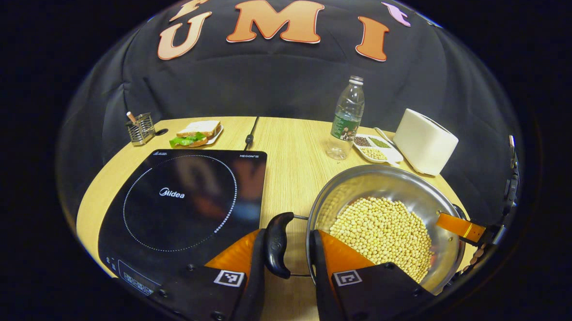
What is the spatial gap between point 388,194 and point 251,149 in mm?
318

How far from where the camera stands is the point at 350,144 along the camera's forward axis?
334 millimetres

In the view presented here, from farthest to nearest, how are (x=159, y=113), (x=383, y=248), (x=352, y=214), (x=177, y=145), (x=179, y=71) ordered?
1. (x=159, y=113)
2. (x=179, y=71)
3. (x=177, y=145)
4. (x=352, y=214)
5. (x=383, y=248)

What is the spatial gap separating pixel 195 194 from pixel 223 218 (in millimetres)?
60

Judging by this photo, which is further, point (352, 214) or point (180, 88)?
point (180, 88)

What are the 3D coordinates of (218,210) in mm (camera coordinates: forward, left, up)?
(166, 81, -68)

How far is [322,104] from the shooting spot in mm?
581

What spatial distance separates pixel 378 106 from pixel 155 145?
86.0 cm

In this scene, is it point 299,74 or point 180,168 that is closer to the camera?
point 180,168

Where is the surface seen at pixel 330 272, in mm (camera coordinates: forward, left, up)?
(65, -26, -74)

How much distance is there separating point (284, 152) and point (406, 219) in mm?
312

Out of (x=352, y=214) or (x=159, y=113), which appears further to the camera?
(x=159, y=113)

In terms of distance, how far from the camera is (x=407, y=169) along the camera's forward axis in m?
0.337

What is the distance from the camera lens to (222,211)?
6.49 inches

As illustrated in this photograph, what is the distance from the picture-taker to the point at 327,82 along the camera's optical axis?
1.657ft

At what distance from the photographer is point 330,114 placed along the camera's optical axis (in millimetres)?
616

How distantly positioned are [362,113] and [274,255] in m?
0.319

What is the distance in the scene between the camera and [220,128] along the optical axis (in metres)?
0.442

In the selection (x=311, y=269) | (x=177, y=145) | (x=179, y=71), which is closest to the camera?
(x=311, y=269)

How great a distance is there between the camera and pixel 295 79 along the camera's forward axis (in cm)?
51.6

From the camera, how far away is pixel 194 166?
0.750 feet

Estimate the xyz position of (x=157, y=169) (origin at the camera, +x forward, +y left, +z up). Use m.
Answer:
(0.209, 0.234, -0.016)

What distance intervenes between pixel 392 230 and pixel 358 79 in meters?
0.321
